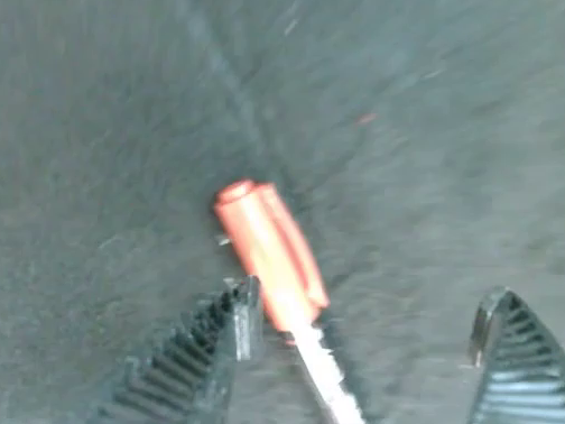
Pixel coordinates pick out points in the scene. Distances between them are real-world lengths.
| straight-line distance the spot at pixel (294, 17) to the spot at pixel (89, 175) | 69 mm |
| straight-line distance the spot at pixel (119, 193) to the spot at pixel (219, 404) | 65 mm |
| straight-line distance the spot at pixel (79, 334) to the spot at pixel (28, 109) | 65 mm |
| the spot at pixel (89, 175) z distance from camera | 138 mm |
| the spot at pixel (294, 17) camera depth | 131 mm |
